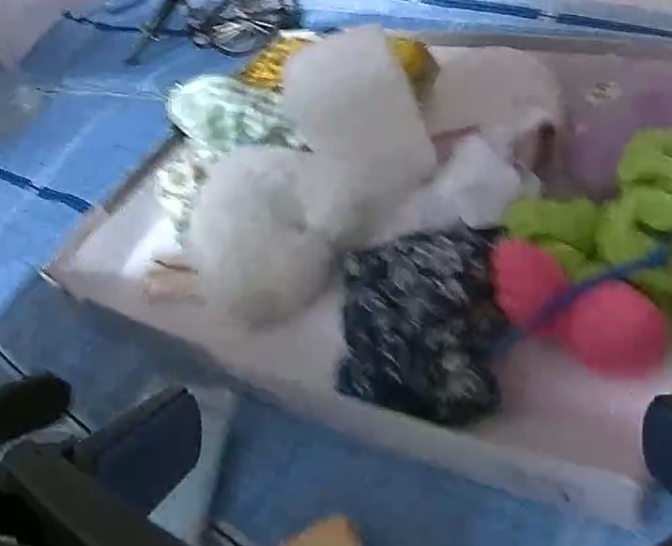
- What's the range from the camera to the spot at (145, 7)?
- 64.8 centimeters from the camera.
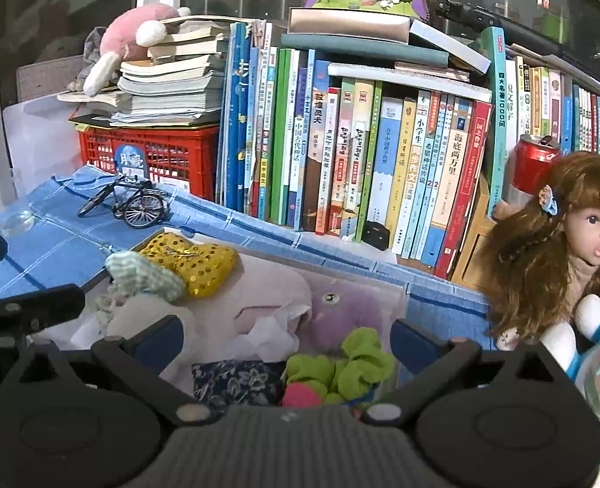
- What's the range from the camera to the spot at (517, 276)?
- 27.4 centimeters from the camera.
